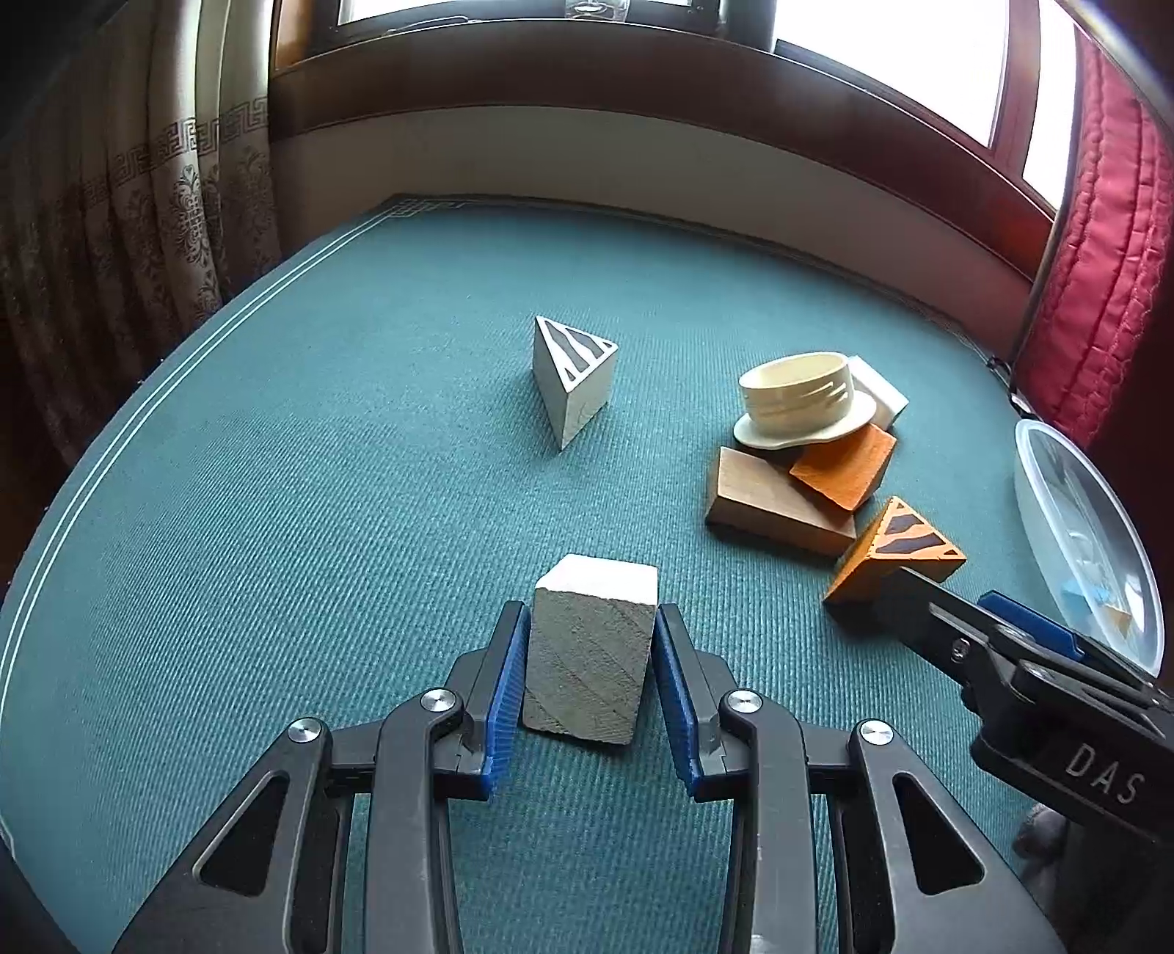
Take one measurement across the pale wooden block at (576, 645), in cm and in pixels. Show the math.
Actual span ≈ 2.9 cm
Opposite edges: (529, 638), (648, 657)
Span in pixels = √((648 − 529)² + (657 − 638)²) = 121 px
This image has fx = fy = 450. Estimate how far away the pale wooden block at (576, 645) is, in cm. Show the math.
Depth = focal length × actual span / span in pixels = 450 × 2.9 / 121 = 10.8 cm
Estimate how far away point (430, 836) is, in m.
0.05
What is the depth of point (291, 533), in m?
0.14
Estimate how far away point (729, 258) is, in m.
0.36
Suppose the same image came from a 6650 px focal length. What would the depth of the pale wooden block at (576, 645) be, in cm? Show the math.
Depth = focal length × actual span / span in pixels = 6650 × 2.9 / 121 = 159.4 cm
